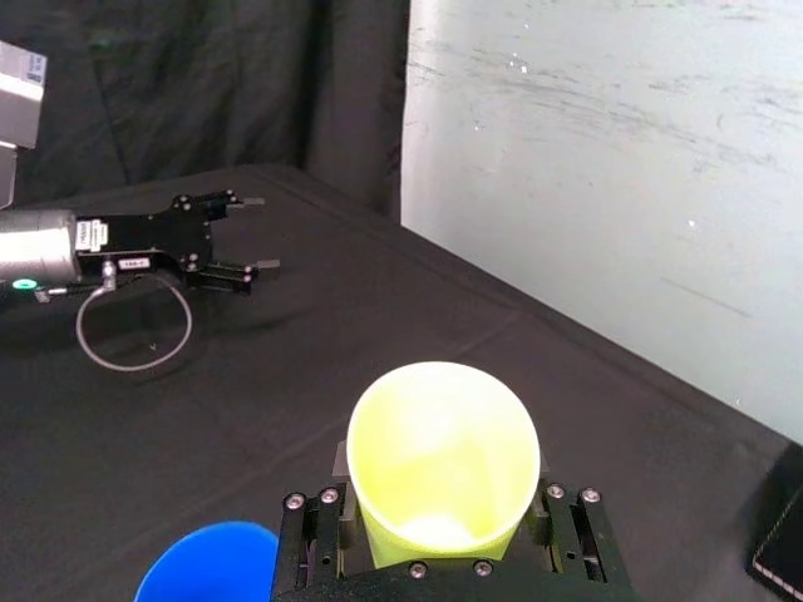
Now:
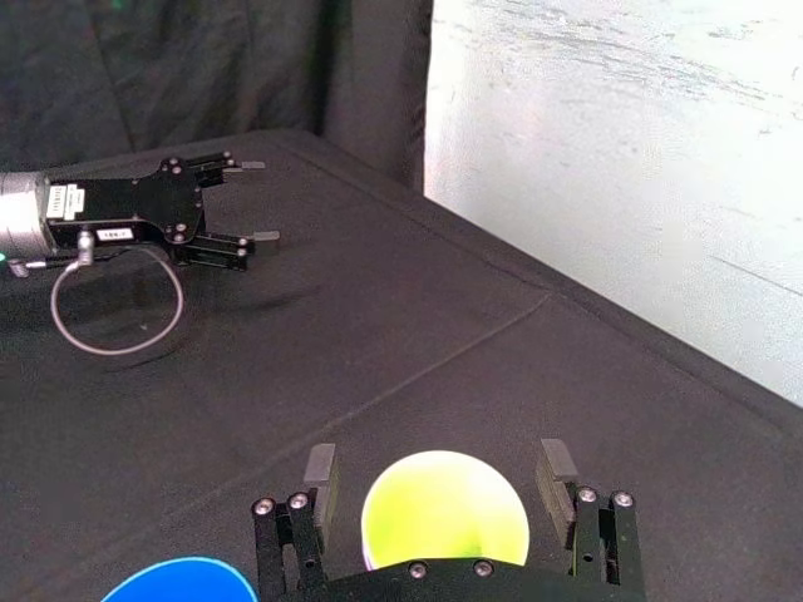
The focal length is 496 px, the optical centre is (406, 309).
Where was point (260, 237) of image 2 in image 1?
[263, 265]
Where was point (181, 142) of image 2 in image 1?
[174, 175]
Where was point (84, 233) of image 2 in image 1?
[108, 263]
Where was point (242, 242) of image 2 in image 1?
[247, 269]
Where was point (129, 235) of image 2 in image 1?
[147, 264]
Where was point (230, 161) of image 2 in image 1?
[232, 197]
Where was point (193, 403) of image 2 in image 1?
[204, 412]
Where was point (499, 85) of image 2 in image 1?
[469, 124]
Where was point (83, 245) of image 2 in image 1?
[107, 273]
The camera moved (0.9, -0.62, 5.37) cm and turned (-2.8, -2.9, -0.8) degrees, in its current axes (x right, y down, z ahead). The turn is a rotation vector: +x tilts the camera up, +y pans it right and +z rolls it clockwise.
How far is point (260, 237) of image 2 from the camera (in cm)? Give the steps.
Same point in image 1: (263, 265)
Lens distortion: small
Without the rotation = (263, 265) rotated by (2.8, 2.9, 0.8) degrees = (290, 239)
Disparity in x = 290 - 260 = 30 px
Pixels from centre = 290 - 406 = -116 px
Depth = (focal length × move right - pixels from centre × move ahead) / disparity = (496 × 0.9 - (-116) × 5.37) / 30 = (446.4 - (-622.92)) / 30 = 1069.32 / 30 = 35.6 cm
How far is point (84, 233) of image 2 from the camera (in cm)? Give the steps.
Same point in image 1: (108, 263)
Lens distortion: small
Without the rotation = (108, 263) rotated by (2.8, 2.9, 0.8) degrees = (140, 236)
Disparity in x = 140 - 84 = 56 px
Pixels from centre = 140 - 406 = -266 px
Depth = (focal length × move right - pixels from centre × move ahead) / disparity = (496 × 0.9 - (-266) × 5.37) / 56 = (446.4 - (-1428.42)) / 56 = 1874.82 / 56 = 33.5 cm
